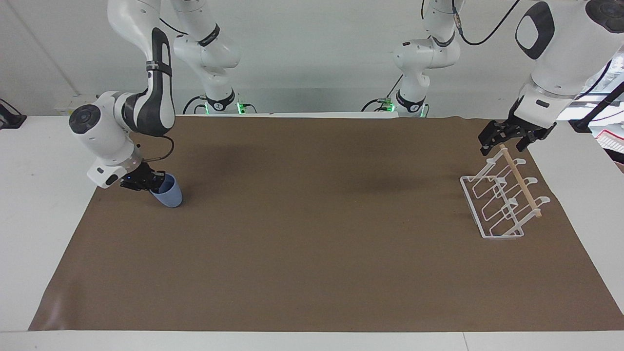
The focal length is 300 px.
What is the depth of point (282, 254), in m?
0.901
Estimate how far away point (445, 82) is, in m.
1.882
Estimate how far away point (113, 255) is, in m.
0.892
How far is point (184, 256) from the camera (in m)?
0.895
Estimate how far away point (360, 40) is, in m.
1.634
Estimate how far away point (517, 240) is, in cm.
94.3
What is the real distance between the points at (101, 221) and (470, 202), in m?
1.206
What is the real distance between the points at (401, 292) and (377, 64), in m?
1.350
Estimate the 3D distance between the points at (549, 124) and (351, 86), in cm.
144.4
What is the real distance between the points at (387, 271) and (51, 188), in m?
1.138
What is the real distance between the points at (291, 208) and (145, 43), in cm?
60.4
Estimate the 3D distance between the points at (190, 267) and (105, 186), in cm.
31.8
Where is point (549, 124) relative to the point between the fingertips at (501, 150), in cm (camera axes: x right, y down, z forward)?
-4.0, -3.0, -20.1
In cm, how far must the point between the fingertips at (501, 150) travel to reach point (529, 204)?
21.3
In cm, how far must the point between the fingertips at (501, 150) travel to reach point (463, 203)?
32.1
